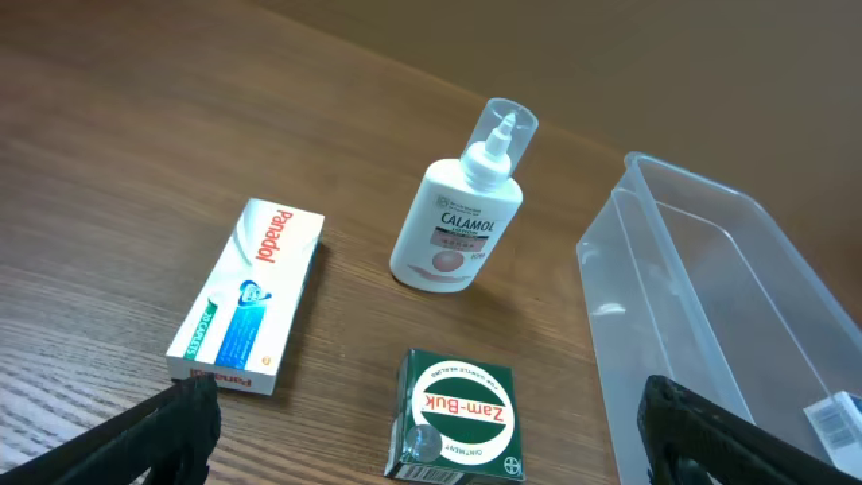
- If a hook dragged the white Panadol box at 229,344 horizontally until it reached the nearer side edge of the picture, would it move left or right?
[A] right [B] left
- [B]
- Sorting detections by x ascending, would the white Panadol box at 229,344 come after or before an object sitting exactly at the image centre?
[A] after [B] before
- [B]
